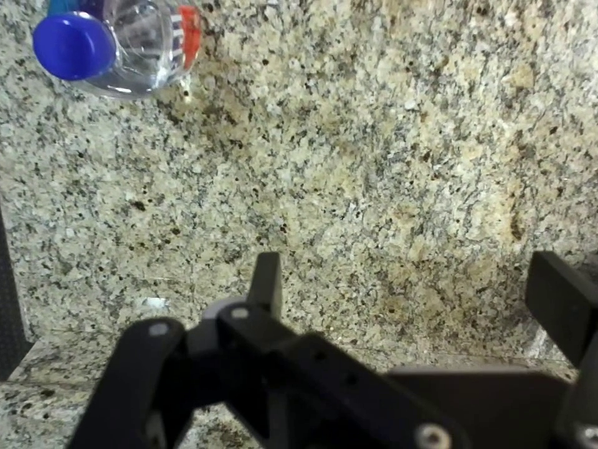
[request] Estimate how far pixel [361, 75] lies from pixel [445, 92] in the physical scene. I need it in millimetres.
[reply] Around 78 mm.
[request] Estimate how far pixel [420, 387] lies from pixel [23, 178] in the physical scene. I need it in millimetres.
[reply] Around 455 mm.
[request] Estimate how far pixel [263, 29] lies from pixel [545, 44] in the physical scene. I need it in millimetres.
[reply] Around 243 mm.
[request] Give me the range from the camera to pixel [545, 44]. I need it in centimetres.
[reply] The camera is 38.7 cm from pixel [545, 44].
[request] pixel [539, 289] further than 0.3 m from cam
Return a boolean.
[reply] False
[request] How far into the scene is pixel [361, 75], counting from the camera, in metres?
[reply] Roughly 0.399 m.
